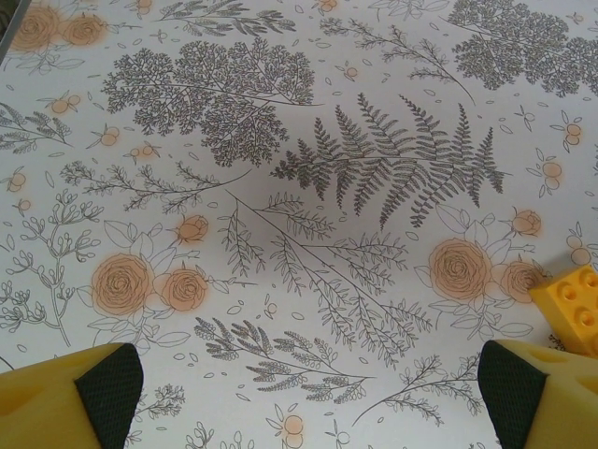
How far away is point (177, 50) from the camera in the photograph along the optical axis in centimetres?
27.8

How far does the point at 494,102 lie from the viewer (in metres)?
0.264

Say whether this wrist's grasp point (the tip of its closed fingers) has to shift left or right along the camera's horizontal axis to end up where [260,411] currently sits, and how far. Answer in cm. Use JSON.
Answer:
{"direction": "left", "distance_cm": 2.6}

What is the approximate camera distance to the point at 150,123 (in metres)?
0.261

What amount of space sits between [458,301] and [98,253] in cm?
23.4

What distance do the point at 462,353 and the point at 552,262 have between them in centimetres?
8.5

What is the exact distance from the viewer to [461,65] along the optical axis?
273mm

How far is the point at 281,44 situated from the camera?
27.8 cm

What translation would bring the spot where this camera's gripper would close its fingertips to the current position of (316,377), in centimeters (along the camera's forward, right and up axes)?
(12.3, 0.7, -5.7)

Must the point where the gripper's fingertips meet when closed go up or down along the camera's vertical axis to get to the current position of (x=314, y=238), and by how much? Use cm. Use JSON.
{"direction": "up", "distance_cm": 2.5}

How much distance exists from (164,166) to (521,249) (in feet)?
0.808

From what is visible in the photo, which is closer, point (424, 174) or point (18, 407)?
point (18, 407)

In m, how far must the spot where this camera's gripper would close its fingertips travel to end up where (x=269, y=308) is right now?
0.137

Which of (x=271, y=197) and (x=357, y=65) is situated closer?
(x=271, y=197)

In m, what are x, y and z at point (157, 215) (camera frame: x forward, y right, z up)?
(0.243, -0.097, 0.006)

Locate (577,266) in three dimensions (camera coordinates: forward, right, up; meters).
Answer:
(0.233, 0.178, -0.026)

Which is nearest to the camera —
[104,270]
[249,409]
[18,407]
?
[18,407]

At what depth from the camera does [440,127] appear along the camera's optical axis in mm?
259

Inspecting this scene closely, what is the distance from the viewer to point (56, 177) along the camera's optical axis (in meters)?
0.251

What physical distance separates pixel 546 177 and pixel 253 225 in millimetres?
203

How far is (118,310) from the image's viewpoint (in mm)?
228

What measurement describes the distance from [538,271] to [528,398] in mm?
189

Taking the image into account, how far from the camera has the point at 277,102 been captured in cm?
26.5

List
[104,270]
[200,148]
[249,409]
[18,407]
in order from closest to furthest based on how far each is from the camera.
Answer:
1. [18,407]
2. [249,409]
3. [104,270]
4. [200,148]

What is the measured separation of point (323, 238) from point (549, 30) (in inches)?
9.58

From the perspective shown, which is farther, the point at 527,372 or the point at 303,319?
the point at 303,319

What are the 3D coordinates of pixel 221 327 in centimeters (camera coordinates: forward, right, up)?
(22.5, -5.0, -6.3)
